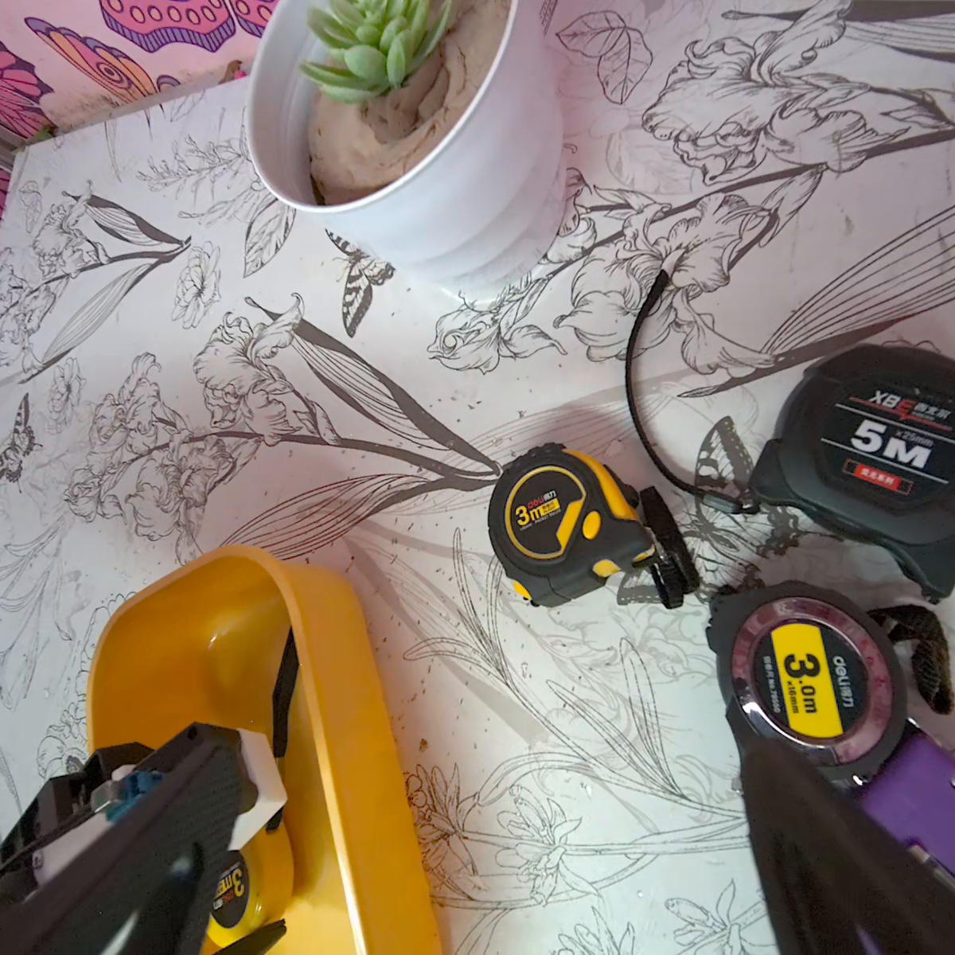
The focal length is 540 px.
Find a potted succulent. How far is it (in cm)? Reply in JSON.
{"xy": [404, 111], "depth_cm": 21.1}
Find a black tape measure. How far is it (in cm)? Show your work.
Location: (574, 528)
Endpoints: (488, 524), (675, 526)
Apparent span = √((675 − 488)² + (526 − 524)²) = 187 px
True span ≈ 8.3 cm
Depth = focal length × true span ÷ apparent span = 540 × 8.3 ÷ 187 = 24.0 cm
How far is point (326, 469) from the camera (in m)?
0.34
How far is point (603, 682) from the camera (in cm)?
24.7
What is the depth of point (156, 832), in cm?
7.4
